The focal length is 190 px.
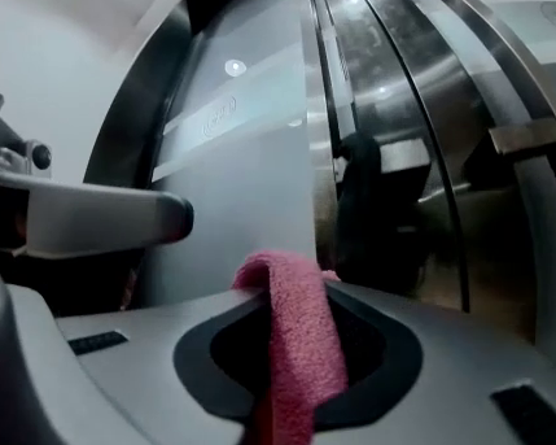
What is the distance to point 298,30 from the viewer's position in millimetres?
340

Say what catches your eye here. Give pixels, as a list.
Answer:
- pale bar [87,218]

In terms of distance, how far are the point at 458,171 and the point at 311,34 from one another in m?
0.271

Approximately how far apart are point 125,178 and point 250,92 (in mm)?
584

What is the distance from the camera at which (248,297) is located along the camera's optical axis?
0.089 metres

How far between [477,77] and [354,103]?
7.43 inches

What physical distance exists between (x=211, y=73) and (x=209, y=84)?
6.5 cm

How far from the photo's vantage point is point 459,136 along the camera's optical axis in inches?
6.23

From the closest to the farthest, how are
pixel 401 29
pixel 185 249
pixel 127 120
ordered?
pixel 401 29, pixel 185 249, pixel 127 120

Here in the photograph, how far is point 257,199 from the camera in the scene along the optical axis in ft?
1.113

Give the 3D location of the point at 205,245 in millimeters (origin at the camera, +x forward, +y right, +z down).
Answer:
(409, -150, 51)

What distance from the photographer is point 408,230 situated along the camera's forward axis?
0.192 meters

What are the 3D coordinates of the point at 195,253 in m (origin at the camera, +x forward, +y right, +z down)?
(0.428, -0.180, 0.071)

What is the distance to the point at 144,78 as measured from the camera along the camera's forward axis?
26.11 inches

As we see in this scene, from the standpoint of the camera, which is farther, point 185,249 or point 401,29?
point 185,249

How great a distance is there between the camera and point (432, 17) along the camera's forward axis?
0.159 m

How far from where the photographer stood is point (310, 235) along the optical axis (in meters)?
0.271

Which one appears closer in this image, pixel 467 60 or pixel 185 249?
pixel 467 60
